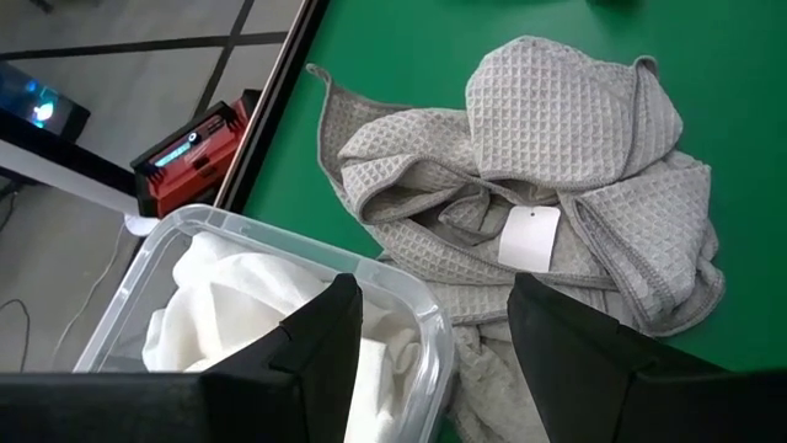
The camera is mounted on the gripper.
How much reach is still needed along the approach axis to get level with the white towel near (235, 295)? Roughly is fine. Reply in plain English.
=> Measured along the approach axis, the fingertips are short of the white towel near (235, 295) by 7 centimeters.
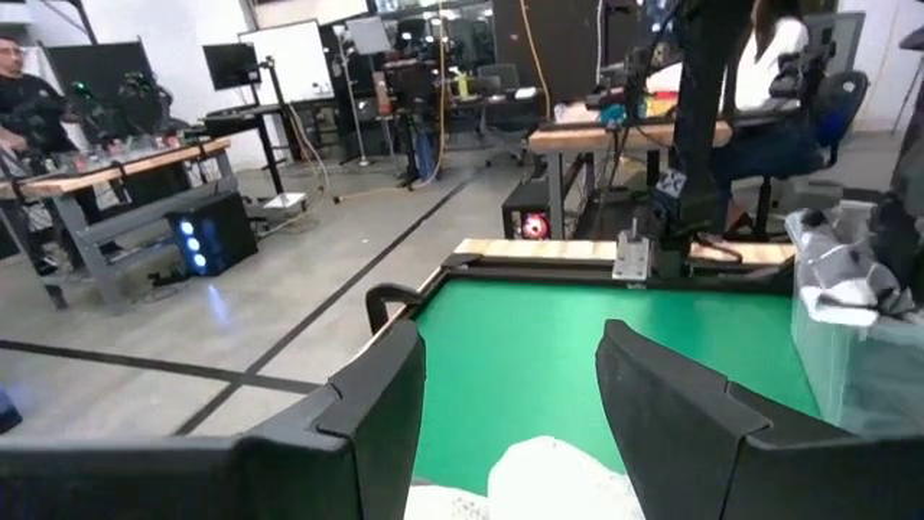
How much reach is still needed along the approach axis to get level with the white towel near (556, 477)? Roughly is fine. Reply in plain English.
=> Measured along the approach axis, the fingertips are short of the white towel near (556, 477) by 18 centimeters.
